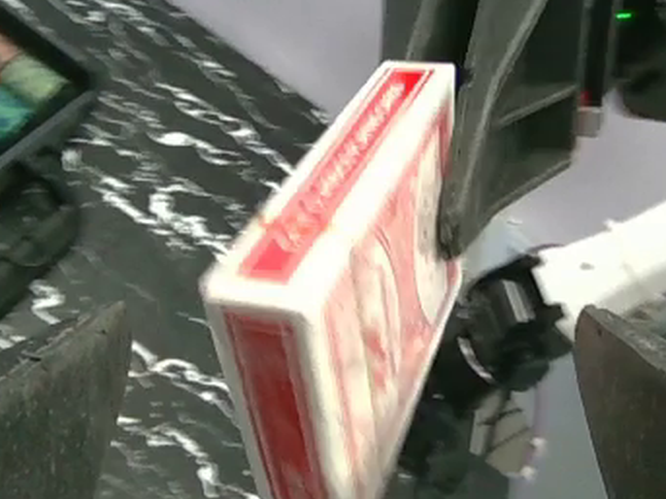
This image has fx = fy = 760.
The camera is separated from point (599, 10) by 227 mm.
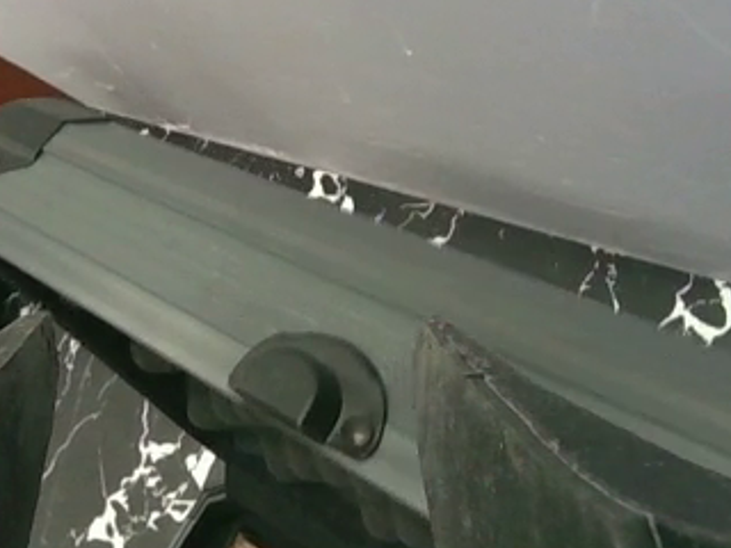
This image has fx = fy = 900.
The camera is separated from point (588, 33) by 324 mm.
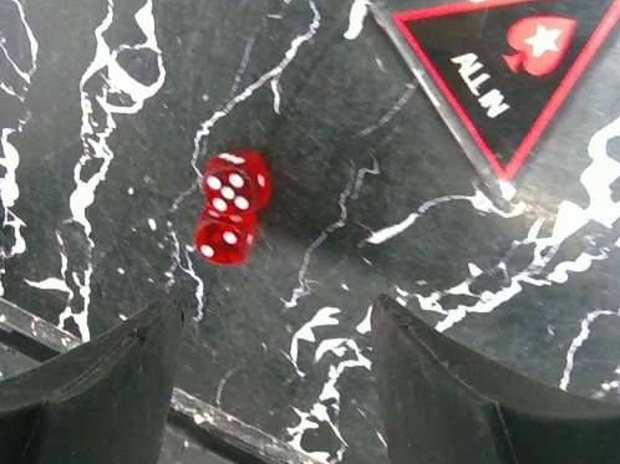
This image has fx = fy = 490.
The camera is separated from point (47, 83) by 170 mm.
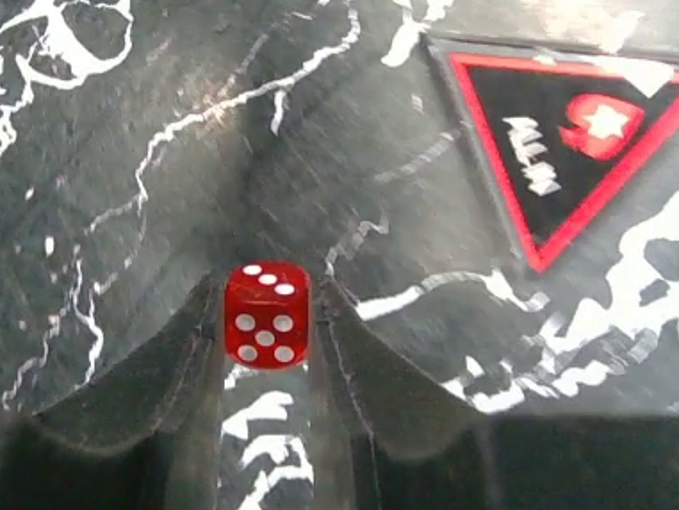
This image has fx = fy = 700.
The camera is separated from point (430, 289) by 191 mm.
